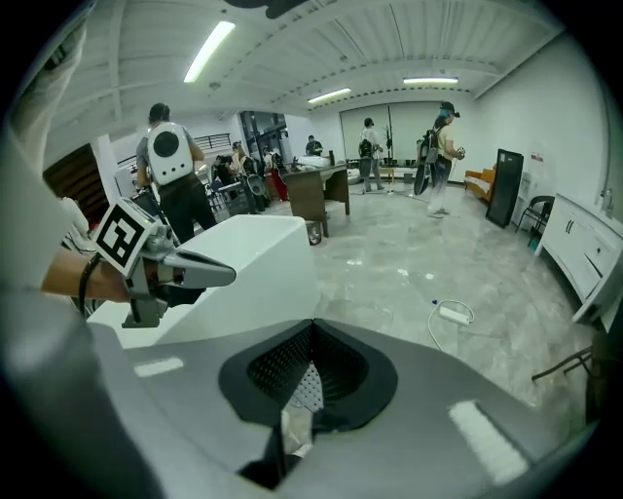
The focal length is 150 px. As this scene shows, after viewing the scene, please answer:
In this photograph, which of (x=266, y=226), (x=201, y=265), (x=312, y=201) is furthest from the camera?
(x=312, y=201)

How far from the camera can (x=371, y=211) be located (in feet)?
7.070

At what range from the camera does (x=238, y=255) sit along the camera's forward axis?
1.081 m

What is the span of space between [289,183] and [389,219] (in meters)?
1.360

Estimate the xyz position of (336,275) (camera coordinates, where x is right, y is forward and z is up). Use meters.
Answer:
(0.176, 1.137, -0.231)

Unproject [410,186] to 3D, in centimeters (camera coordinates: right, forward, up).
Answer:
(254.0, 332.1, 156.9)

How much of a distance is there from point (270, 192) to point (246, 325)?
3902 millimetres

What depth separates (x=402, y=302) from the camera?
0.806 meters

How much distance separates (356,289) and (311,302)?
0.328 m

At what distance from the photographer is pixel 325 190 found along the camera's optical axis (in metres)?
2.148

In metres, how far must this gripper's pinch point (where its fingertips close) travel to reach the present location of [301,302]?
0.714

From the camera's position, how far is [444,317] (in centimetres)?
63.4

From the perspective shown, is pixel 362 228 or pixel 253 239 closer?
pixel 253 239

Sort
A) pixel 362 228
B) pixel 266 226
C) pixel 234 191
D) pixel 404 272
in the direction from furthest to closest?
pixel 234 191
pixel 362 228
pixel 404 272
pixel 266 226

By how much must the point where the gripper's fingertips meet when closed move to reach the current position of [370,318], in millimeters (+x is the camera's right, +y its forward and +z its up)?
(334, 667, -366)

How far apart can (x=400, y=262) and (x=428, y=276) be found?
25.0cm

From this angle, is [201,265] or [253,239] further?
[253,239]

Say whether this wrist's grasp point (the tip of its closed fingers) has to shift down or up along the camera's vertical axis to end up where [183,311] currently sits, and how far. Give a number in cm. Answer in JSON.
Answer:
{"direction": "down", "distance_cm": 12.6}

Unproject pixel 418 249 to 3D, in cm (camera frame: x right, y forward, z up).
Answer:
(97.4, 120.9, -2.7)

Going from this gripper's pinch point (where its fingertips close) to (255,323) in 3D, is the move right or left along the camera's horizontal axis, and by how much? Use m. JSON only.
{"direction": "left", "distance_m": 0.222}

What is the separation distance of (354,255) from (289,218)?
2.575ft

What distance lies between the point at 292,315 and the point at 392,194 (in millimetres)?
3153

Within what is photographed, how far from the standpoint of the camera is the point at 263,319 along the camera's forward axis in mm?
547

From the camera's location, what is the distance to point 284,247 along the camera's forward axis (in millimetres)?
598

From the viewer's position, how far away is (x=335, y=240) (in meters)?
1.608

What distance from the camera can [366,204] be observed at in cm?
250.5

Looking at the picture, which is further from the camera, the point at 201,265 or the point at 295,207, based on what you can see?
the point at 295,207
